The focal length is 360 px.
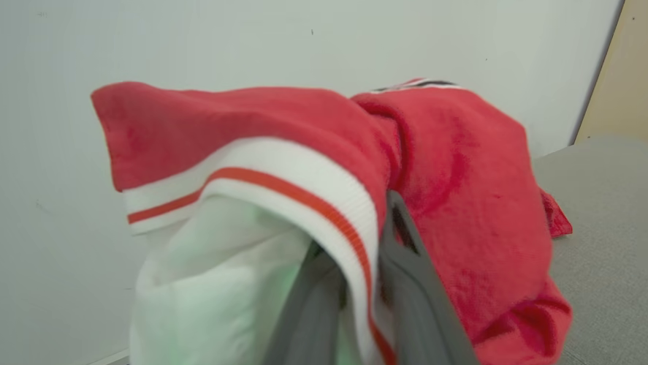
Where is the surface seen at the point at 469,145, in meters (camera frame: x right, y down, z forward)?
(0.045, -0.011, 0.105)

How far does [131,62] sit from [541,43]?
1.11 metres

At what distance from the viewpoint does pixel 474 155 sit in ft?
0.34

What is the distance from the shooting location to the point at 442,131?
10.7 centimetres

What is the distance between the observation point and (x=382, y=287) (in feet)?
0.27

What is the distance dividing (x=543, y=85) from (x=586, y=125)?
0.36m

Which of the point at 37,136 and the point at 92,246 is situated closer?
the point at 37,136

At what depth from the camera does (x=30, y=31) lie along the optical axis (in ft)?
1.32

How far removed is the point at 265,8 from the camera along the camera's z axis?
540 mm

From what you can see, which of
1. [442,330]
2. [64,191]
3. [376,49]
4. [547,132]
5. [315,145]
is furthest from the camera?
[547,132]

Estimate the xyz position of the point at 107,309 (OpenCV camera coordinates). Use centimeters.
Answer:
(-34.1, 20.1, 58.8)

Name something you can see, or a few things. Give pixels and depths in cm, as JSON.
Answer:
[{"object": "white-striped hem", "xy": [298, 173], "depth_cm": 8.1}]

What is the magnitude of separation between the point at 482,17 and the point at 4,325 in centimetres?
107.4

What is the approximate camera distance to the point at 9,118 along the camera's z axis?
0.42 metres

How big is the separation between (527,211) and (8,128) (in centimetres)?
54.1

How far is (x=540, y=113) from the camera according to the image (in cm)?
121.4

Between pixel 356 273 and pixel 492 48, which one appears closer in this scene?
pixel 356 273

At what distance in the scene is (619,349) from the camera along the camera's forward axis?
358mm
